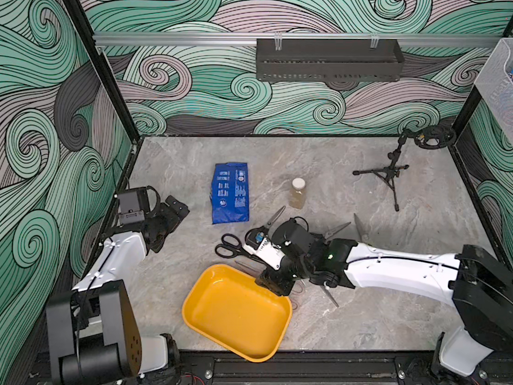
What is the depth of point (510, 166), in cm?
98.3
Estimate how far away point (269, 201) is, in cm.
105.5
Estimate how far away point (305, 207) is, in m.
1.040
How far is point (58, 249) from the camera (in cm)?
85.3
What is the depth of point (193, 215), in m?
1.031
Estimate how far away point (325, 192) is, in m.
1.075
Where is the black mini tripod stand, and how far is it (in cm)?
(437, 137), 84.3 cm
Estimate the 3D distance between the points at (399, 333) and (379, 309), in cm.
6.6
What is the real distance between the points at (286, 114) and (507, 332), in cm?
90.9
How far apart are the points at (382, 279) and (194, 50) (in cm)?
83.2
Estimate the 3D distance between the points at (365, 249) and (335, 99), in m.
0.697
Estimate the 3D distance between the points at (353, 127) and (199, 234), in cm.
67.4
